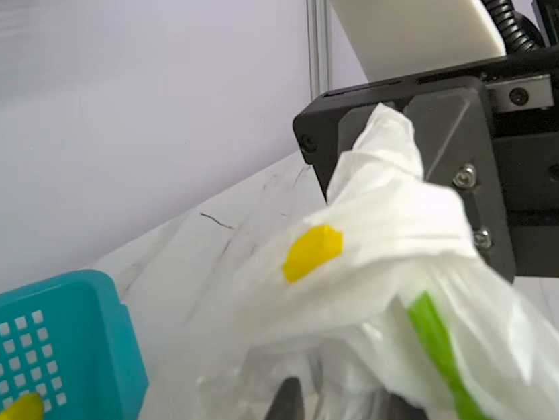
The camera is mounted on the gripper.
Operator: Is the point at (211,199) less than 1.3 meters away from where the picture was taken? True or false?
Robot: True.
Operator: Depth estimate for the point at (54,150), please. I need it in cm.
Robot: 55.7 centimeters.
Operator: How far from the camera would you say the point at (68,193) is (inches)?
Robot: 22.9 inches.
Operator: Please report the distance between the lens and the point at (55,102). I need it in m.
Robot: 0.541 meters.
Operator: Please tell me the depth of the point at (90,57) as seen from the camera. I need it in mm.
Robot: 551 millimeters.
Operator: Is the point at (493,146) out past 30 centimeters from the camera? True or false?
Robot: False.
